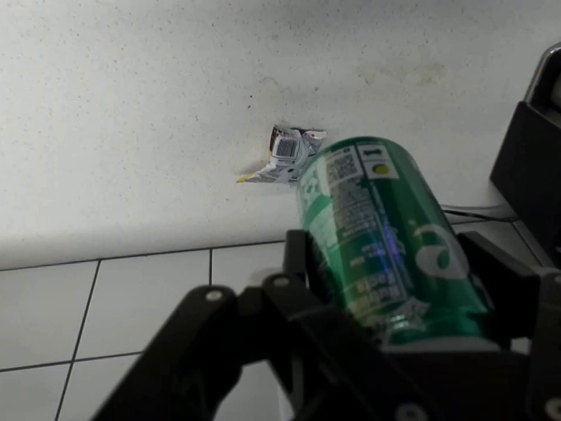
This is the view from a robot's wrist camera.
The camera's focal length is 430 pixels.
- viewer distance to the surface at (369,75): 61.4 cm
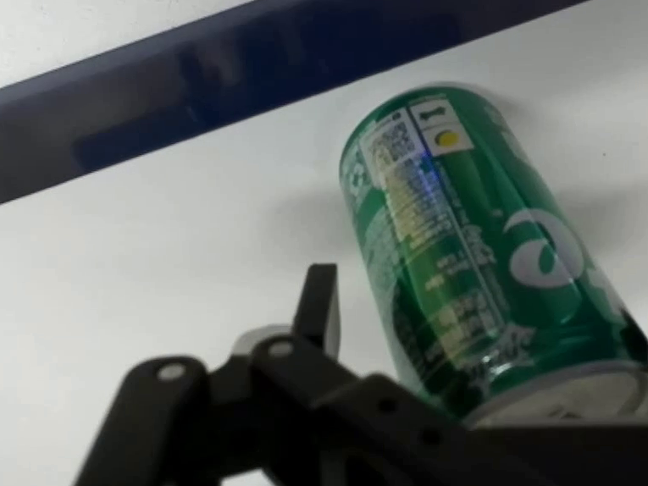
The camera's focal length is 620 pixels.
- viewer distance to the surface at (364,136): 18.0 cm
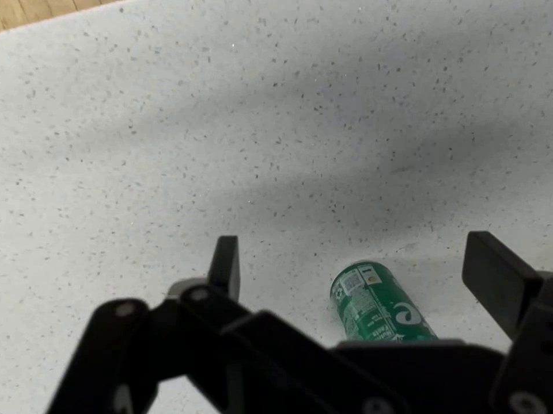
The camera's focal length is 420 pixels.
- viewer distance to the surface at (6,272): 30.9 cm
